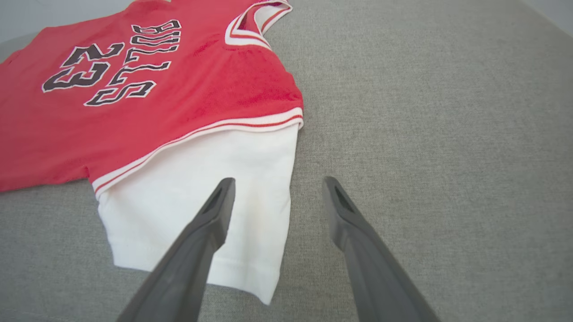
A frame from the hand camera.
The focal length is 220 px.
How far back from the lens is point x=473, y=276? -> roughly 12 cm
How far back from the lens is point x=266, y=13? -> roughly 25 cm
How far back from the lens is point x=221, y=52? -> roughly 21 cm
